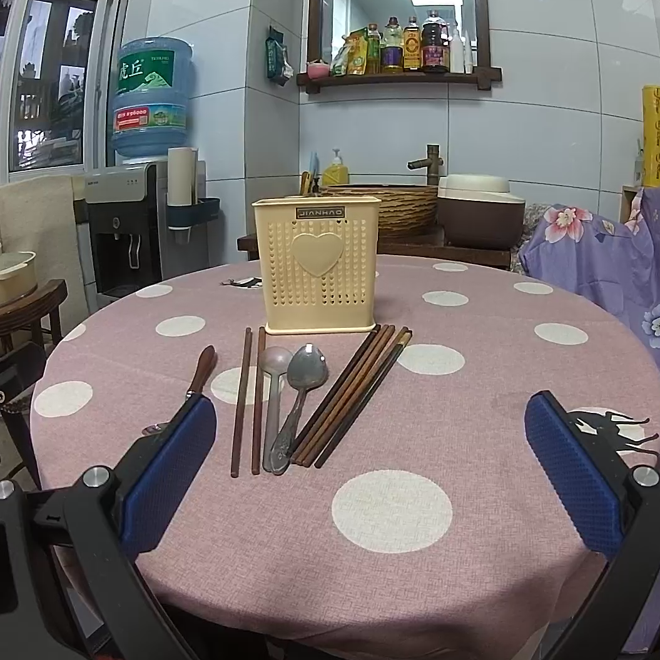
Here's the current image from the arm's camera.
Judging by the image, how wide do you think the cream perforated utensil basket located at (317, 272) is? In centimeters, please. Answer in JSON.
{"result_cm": 12.9}
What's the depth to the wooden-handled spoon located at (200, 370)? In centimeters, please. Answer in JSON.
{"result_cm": 34.3}
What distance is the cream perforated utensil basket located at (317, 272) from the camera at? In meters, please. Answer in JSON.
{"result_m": 0.429}
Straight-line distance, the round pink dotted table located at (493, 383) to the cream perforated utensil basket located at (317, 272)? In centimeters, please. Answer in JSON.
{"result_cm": 22.3}
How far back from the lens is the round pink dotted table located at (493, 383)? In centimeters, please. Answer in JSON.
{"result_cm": 33.8}
